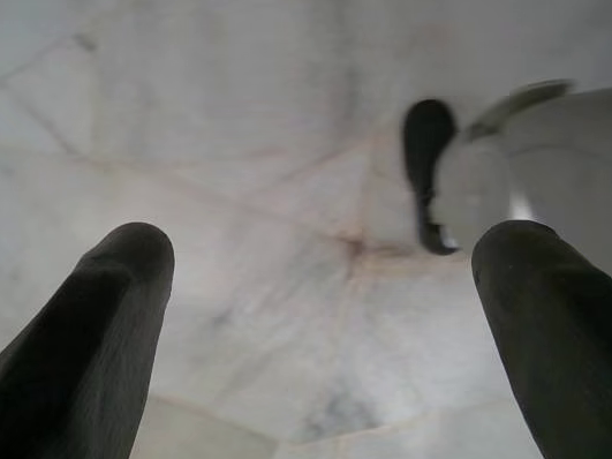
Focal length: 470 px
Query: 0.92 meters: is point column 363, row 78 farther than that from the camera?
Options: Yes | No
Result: No
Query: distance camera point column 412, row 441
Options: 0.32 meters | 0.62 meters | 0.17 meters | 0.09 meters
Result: 0.62 meters
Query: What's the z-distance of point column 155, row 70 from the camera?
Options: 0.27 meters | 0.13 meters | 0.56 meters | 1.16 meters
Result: 0.56 meters
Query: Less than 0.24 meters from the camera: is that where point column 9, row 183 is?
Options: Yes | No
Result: No
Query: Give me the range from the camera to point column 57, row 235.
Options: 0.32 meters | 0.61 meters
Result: 0.61 meters
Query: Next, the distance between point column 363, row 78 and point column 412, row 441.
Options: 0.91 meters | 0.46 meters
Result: 0.46 meters
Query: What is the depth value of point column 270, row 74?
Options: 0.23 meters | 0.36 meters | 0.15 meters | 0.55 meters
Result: 0.55 meters
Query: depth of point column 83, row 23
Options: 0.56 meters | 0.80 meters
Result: 0.56 meters
